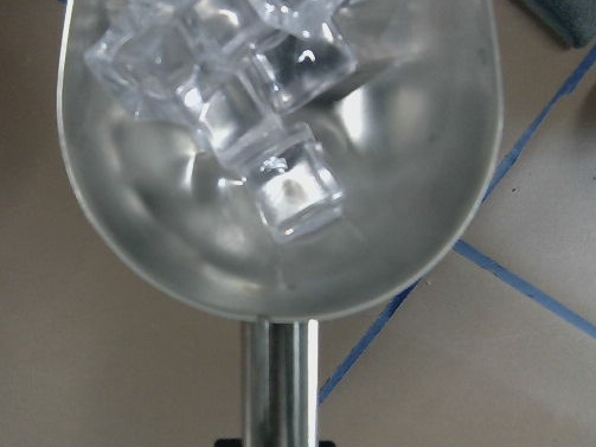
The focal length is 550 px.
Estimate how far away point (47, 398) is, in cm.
37.7
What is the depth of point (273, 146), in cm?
13.8
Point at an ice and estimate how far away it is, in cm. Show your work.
Pixel: (296, 192)
Edge pixels: (272, 146), (315, 229)
Apparent size = sqrt((315 - 272)**2 + (229 - 146)**2) = 93 px
Actual size ~ 2.3 cm
Depth = focal length * actual size / apparent size = 550 * 2.3 / 93 = 13.6 cm
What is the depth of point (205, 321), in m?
0.386
